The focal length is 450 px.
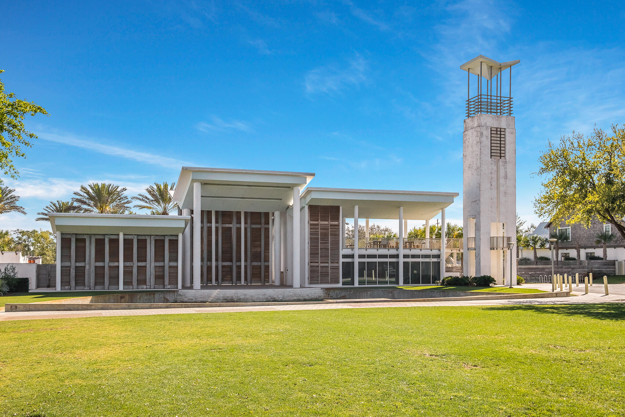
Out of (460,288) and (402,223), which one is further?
(402,223)

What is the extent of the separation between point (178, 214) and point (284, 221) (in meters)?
11.0

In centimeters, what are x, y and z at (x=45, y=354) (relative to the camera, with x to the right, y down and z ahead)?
(-552, 301, 937)

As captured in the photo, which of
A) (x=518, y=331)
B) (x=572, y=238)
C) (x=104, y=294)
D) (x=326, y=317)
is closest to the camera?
(x=518, y=331)

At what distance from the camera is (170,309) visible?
747 inches

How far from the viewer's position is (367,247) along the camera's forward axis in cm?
3500

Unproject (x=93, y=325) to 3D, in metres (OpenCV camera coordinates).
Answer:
(-6.48, 3.45, 13.40)

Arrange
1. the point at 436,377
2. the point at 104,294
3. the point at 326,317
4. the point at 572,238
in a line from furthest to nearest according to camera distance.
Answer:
the point at 572,238 → the point at 104,294 → the point at 326,317 → the point at 436,377

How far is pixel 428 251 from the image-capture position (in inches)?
1415

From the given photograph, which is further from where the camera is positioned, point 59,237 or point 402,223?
point 402,223

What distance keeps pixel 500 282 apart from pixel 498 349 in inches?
1010

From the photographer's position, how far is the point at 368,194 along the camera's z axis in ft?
110

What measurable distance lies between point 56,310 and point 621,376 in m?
18.7

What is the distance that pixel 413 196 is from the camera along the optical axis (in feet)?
113

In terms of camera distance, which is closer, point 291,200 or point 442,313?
point 442,313

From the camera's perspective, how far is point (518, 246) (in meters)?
62.1

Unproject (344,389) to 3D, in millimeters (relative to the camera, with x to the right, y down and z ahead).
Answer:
(503, 2861, 7156)

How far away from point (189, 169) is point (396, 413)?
23.9 metres

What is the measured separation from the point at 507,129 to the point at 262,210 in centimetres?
2008

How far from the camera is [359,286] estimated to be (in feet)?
111

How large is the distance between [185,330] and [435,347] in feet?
21.7

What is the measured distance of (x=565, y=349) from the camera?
9.66 m

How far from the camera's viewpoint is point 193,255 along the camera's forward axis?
96.7 ft
